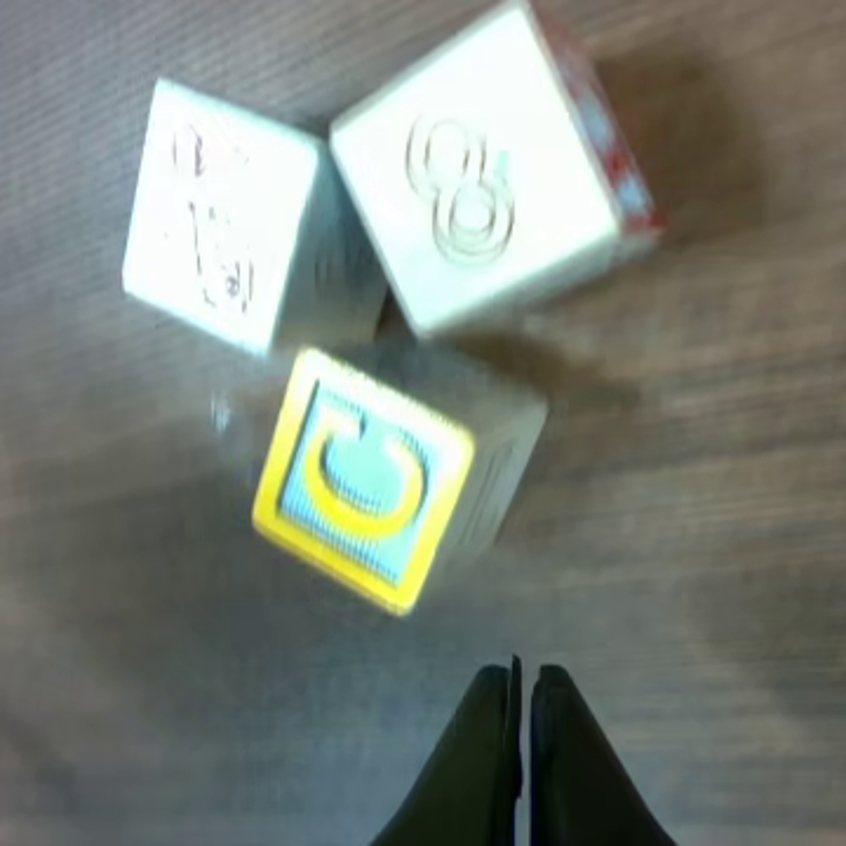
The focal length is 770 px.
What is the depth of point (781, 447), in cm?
11.4
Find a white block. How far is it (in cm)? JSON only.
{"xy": [245, 257], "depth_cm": 10.6}
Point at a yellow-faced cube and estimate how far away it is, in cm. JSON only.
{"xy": [403, 442], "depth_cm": 10.2}
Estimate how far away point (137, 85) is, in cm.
14.3
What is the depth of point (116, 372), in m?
0.158
